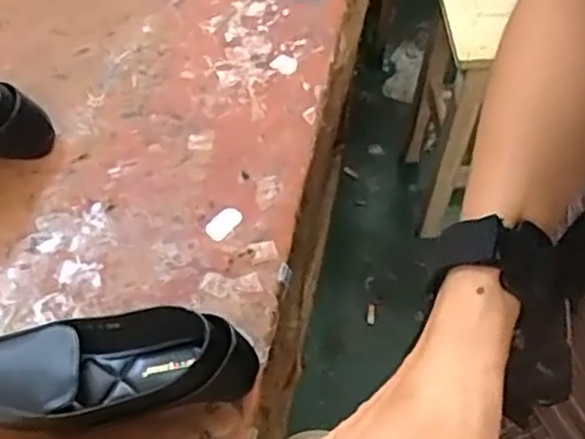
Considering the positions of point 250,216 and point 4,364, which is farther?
point 250,216

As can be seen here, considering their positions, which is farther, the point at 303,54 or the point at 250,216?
the point at 303,54

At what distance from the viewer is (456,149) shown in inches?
52.27

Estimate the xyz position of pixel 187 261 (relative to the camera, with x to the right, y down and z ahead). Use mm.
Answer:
(-104, 42, 700)

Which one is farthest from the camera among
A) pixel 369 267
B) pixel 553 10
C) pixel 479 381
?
pixel 369 267

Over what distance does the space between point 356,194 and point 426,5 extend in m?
0.589

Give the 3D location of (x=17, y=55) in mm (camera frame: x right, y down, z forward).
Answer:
(-330, -195, 861)

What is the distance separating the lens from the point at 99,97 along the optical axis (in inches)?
32.52

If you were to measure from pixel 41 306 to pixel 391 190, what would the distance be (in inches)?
40.67

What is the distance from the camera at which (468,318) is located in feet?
0.972

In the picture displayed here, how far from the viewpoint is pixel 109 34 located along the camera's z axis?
2.914ft

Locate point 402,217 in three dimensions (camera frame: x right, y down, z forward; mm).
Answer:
(235, -2, 1548)

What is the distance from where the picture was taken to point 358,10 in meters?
0.954

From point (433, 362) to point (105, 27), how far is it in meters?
0.730

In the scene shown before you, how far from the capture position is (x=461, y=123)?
4.208 ft

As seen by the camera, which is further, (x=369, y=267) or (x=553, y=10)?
(x=369, y=267)

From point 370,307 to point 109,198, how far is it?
2.556ft

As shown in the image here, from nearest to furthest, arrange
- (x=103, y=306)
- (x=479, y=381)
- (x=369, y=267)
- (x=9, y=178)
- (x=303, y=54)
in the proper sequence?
(x=479, y=381), (x=103, y=306), (x=9, y=178), (x=303, y=54), (x=369, y=267)

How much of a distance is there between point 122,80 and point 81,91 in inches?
1.90

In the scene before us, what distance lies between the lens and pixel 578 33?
346 mm

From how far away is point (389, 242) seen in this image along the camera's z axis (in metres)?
1.503

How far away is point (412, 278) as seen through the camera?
1.454 metres

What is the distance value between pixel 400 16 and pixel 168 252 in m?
1.297
